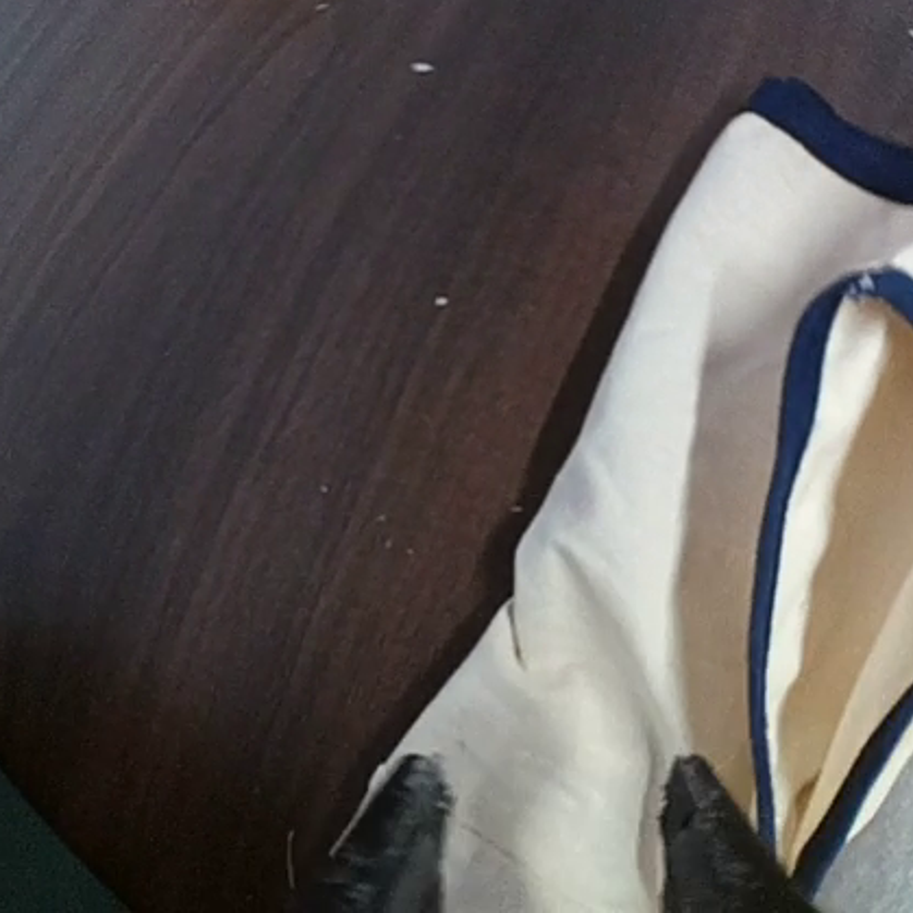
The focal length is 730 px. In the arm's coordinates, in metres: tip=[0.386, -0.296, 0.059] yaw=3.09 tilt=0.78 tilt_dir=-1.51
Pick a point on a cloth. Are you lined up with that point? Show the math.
Cloth: pixel (802, 487)
Going straight down, the gripper lands at: (576, 759)
Offset right in the picture ≈ 0.043 m
Offset up in the picture ≈ 0.048 m
Picture right, in the arm's axes = (cos(yaw), sin(yaw)) = (cos(3.09), sin(3.09)) = (-0.999, 0.052)
Picture up, in the arm's axes = (-sin(yaw), cos(yaw)) = (-0.052, -0.999)
Move = offset right × picture right + offset up × picture up = 0.043 × (-0.999, 0.052) + 0.048 × (-0.052, -0.999) = (-0.045, -0.046) m
Target = tip + move = (0.386, -0.296) + (-0.045, -0.046) = (0.341, -0.342) m
Length of the move = √((-0.045)² + (-0.046)²) = 0.064 m
Lined up (within 0.02 m)? 0.064 ≥ 0.02, so no
